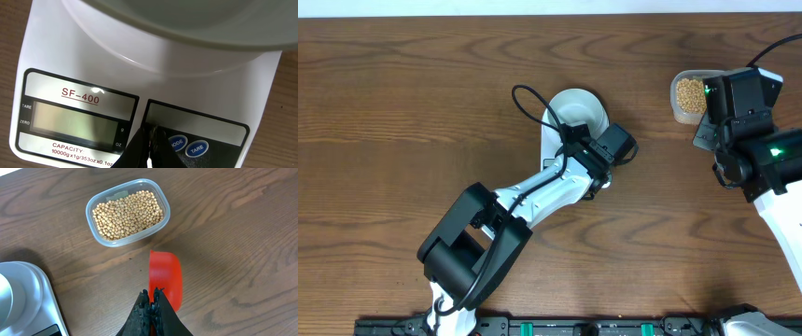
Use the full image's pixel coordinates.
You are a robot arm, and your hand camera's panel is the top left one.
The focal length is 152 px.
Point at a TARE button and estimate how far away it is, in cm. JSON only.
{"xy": [197, 149], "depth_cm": 9.7}
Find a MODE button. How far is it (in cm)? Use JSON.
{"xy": [176, 142], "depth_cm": 9.6}
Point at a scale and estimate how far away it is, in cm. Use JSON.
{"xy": [55, 60], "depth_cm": 8.7}
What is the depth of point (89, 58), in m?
0.088
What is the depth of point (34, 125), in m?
0.093
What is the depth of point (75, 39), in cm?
8.7
